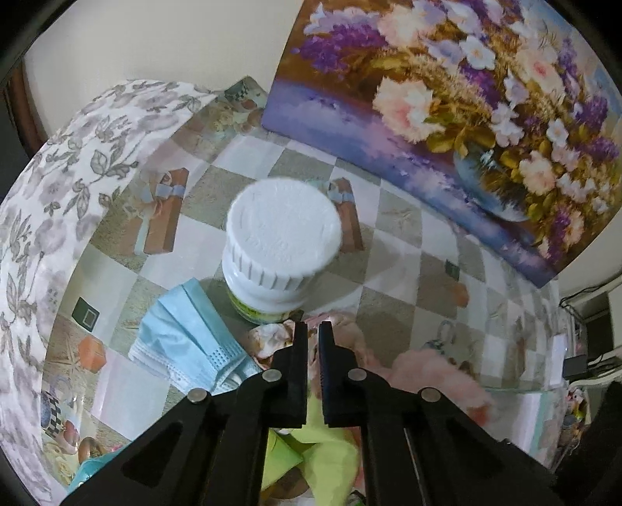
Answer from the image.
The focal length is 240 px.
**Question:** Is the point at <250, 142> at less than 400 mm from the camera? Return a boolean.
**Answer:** true

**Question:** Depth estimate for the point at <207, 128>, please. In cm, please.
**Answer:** approx. 22.5 cm

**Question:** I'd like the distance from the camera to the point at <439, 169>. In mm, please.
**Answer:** approx. 244 mm

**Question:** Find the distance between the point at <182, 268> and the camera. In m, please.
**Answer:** approx. 0.175 m

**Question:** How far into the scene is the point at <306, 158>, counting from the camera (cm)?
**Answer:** approx. 25.8 cm

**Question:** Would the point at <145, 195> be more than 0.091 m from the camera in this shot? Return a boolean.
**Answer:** true

